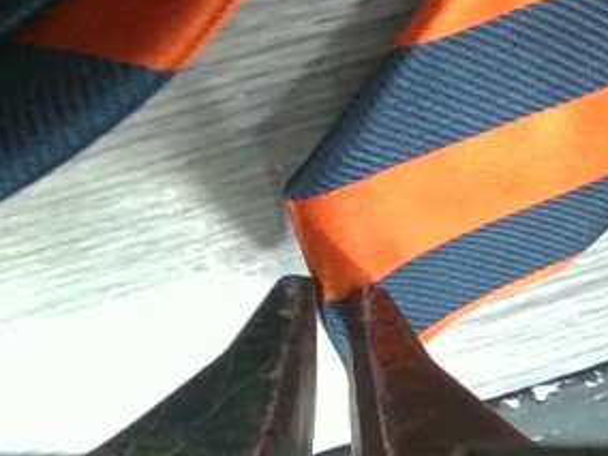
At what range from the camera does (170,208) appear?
14.1cm

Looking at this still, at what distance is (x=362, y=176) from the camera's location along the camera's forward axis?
13.1 centimetres

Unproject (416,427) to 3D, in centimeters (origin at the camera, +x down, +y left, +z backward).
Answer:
(1.9, -1.1, -8.7)

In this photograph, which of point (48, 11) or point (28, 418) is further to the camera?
point (28, 418)

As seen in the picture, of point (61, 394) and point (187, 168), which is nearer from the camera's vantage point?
point (187, 168)

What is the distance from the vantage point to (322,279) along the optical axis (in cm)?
14.1

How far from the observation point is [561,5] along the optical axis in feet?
0.388

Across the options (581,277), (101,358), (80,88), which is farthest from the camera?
(581,277)

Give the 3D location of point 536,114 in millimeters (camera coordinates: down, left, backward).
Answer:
(-16, -33, -131)

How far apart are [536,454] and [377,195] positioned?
0.329 feet

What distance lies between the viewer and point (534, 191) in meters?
0.145

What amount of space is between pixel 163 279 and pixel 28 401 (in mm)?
36

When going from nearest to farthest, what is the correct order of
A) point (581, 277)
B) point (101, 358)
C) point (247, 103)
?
point (247, 103)
point (101, 358)
point (581, 277)

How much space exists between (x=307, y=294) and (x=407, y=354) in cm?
3.4

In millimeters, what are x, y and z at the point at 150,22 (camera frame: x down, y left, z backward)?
(-20, 15, -89)

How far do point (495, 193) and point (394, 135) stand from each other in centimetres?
2.4

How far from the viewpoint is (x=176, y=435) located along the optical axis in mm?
86

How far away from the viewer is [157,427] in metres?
0.090

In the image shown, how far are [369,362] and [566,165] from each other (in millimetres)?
54

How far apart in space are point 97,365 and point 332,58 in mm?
71

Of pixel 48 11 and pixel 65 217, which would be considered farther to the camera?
pixel 65 217

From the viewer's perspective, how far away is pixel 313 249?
13.7cm

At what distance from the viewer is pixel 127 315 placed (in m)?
0.156
